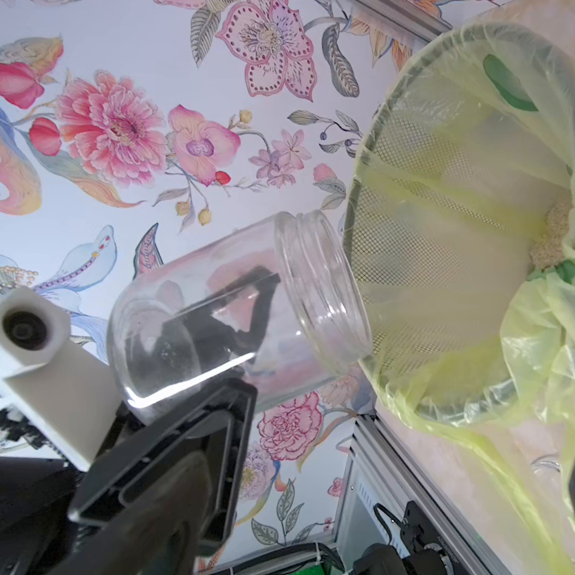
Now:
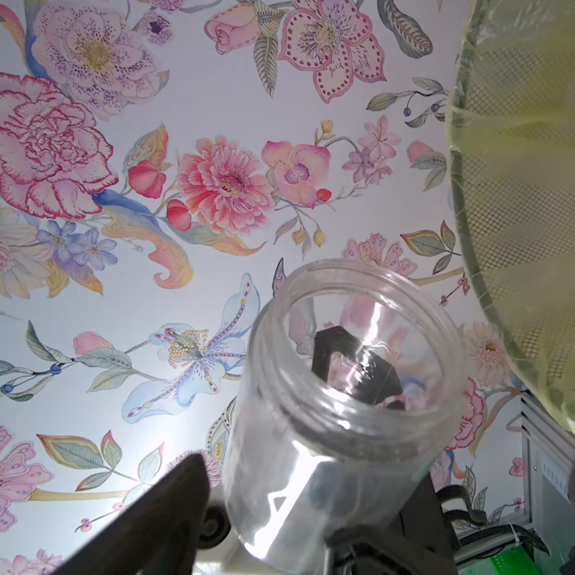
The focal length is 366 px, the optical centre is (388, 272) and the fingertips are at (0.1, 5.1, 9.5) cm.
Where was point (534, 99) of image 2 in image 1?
[422, 166]
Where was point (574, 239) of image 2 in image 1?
[425, 277]
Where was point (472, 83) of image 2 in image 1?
[382, 136]
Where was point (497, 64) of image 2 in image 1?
[403, 130]
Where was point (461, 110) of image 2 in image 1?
[369, 151]
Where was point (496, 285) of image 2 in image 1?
[361, 295]
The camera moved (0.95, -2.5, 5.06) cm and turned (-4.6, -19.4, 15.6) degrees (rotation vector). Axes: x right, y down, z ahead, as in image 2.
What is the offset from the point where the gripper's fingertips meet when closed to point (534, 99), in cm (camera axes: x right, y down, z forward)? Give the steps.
In image 1: (422, 166)
Lens distortion: small, but non-square pixels can throw off triangulation
Estimated depth ~ 24.4 cm
Right of the camera ~ 9.7 cm
Down from the camera ~ -10.7 cm
From the fingertips = (right, down, depth) - fingertips = (9.7, -10.7, 24.4) - (0.1, 5.1, 9.5) = (9.6, -15.8, 14.9) cm
Would the fingertips close on that exact spot? no
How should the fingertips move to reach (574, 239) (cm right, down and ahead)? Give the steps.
In image 1: (425, 277)
Lens distortion: small, but non-square pixels can throw off triangulation
Estimated depth ~ 27.2 cm
Right of the camera ~ 13.8 cm
Down from the camera ~ -2.3 cm
From the fingertips = (right, down, depth) - fingertips = (13.8, -2.3, 27.2) - (0.1, 5.1, 9.5) = (13.7, -7.4, 17.7) cm
Would the fingertips close on that exact spot? no
